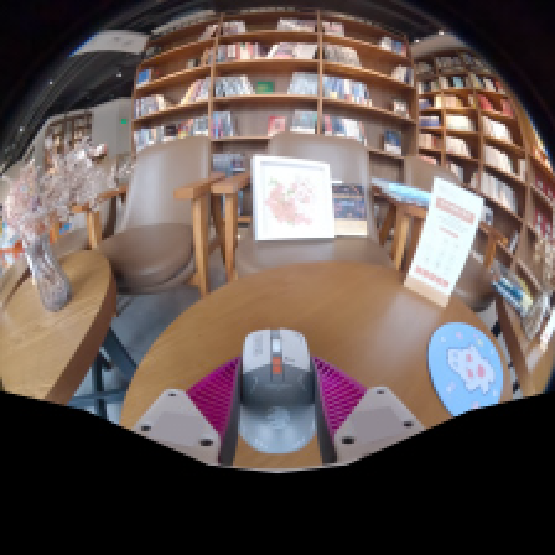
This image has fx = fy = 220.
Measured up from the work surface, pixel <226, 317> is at 0 inches.
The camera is 9 inches above the work surface.
